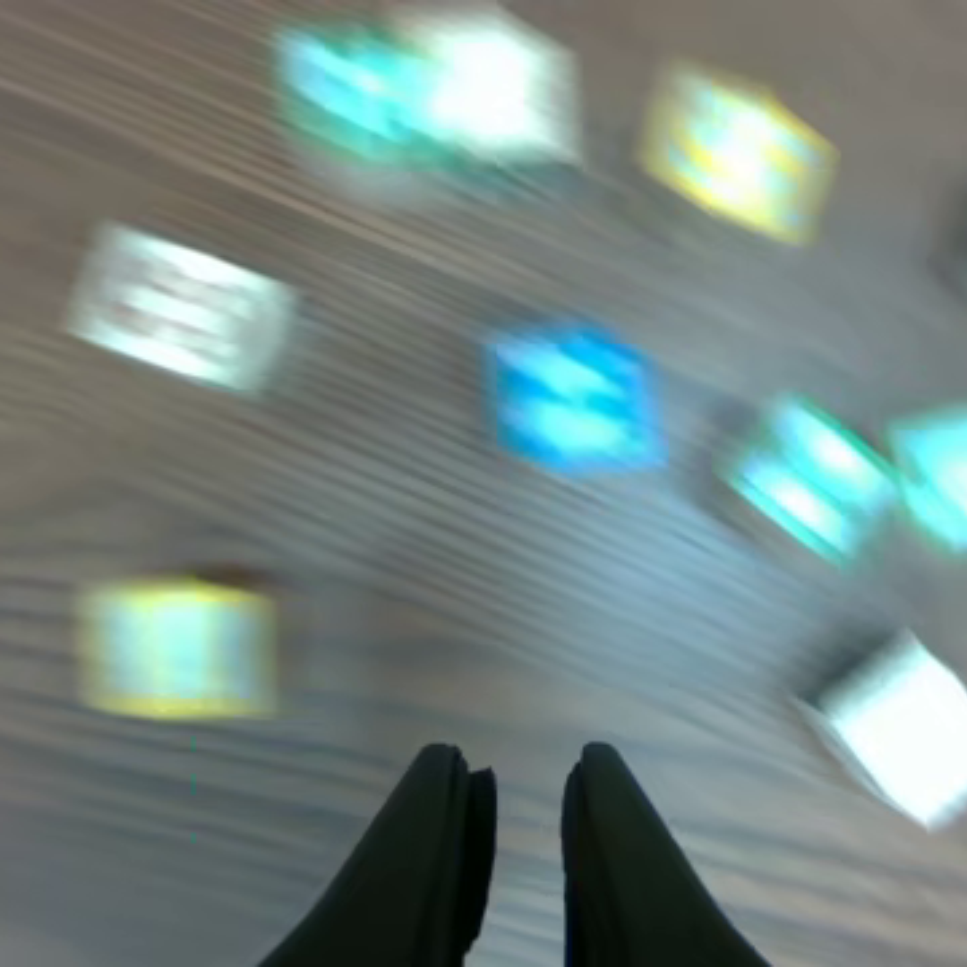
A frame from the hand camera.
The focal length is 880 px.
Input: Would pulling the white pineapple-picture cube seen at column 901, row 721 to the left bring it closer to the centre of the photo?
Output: Yes.
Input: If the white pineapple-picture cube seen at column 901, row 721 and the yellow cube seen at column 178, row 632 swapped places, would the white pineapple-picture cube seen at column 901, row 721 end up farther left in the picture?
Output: Yes.
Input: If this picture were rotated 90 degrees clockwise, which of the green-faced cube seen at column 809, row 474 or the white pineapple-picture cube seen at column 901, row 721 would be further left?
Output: The white pineapple-picture cube.
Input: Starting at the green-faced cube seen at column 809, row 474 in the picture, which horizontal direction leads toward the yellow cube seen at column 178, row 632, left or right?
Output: Left.
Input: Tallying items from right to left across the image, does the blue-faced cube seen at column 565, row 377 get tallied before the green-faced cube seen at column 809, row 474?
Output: No.
